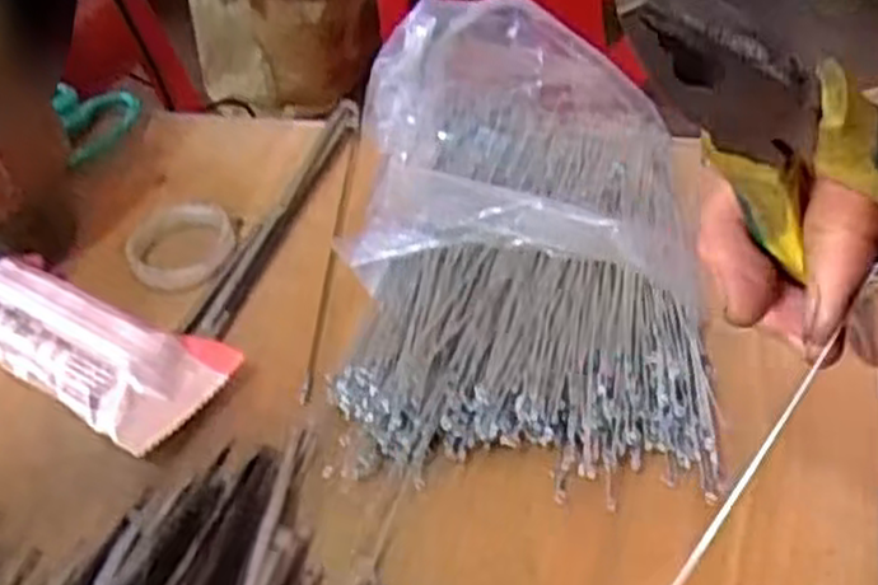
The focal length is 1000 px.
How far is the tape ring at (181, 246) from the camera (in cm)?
44.3
